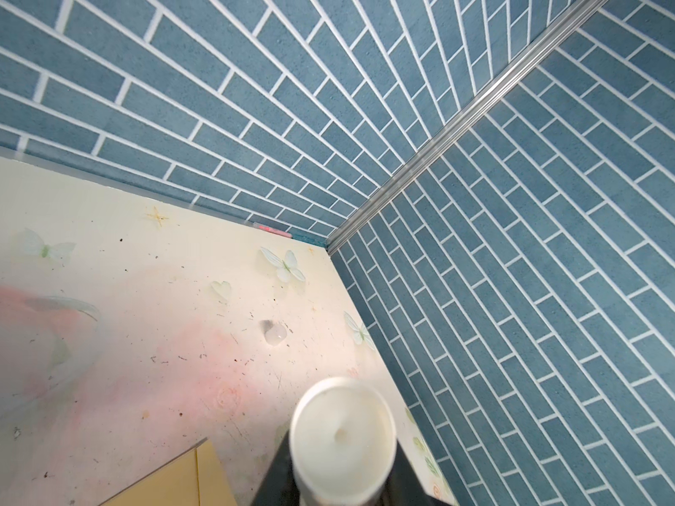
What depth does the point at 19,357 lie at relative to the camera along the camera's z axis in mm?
228

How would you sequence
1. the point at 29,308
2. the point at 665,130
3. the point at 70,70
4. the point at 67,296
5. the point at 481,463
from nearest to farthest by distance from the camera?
1. the point at 29,308
2. the point at 67,296
3. the point at 70,70
4. the point at 665,130
5. the point at 481,463

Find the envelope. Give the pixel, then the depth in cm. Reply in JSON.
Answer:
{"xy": [175, 477], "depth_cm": 25.0}

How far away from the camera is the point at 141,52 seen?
1.129 ft

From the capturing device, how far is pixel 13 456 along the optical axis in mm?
193

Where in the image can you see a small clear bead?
(274, 335)

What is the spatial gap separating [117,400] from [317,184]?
1.664ft

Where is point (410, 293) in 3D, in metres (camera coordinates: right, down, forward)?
(0.190, 0.103, 0.731)

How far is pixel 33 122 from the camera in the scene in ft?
1.129

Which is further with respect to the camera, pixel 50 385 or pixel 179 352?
pixel 179 352

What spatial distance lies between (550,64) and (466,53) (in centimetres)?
21.4

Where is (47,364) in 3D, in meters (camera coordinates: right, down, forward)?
(-0.251, 0.090, 0.237)

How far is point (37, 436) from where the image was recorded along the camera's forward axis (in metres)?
0.207

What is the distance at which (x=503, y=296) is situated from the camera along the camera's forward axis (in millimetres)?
616

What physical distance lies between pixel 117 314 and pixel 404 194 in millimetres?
662

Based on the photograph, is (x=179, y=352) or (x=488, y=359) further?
(x=488, y=359)

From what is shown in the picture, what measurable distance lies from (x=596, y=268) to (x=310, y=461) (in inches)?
27.39

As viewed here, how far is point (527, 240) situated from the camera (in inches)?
23.91

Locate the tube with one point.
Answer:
(344, 433)

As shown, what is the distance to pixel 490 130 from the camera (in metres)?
0.678
